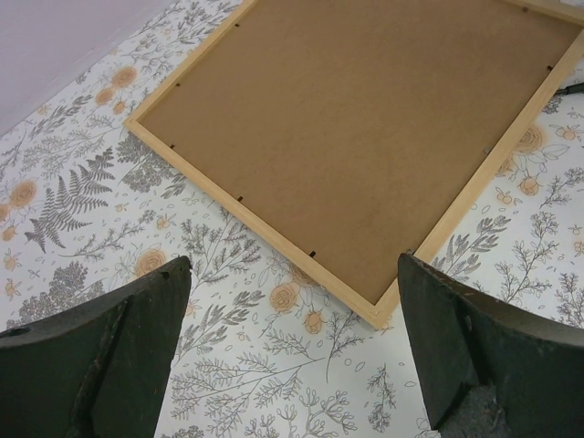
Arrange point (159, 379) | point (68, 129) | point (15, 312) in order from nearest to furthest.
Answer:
point (159, 379)
point (15, 312)
point (68, 129)

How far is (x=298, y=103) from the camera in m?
0.433

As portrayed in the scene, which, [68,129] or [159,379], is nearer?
[159,379]

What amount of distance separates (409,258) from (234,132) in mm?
343

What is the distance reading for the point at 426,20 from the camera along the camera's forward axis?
0.439 m

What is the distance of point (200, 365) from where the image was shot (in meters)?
0.354

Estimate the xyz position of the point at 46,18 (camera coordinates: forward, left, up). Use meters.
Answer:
(0.486, 0.344, 0.276)

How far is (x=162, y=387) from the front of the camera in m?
0.120

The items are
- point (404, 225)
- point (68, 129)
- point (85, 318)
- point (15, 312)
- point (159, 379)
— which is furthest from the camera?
point (68, 129)

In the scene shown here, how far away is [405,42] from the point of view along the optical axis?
43.4cm

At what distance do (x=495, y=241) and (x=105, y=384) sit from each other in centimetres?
34.9

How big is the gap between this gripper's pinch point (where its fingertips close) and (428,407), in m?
0.070

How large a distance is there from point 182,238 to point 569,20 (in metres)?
0.499

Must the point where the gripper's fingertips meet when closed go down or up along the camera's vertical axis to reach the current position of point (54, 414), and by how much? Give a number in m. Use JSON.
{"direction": "down", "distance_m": 0.018}

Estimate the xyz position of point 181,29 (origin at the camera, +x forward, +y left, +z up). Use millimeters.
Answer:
(536, 176, 288)

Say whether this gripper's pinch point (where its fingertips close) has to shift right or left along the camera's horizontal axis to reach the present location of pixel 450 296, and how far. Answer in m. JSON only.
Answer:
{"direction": "right", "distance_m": 0.045}

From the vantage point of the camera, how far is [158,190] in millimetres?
439

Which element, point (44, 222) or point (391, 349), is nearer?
point (391, 349)

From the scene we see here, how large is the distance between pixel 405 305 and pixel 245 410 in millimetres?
258

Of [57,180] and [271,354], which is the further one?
[57,180]

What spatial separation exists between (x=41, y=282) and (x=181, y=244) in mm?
183

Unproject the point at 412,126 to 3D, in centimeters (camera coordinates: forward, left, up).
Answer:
(39.2, -12.7, 10.3)

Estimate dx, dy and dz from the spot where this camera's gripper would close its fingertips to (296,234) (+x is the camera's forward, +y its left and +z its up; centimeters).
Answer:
(22.5, -0.1, 0.5)

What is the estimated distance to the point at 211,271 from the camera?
0.387 meters

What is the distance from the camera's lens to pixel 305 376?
13.04 inches

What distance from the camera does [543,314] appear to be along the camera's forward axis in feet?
1.019

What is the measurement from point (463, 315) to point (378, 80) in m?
0.385
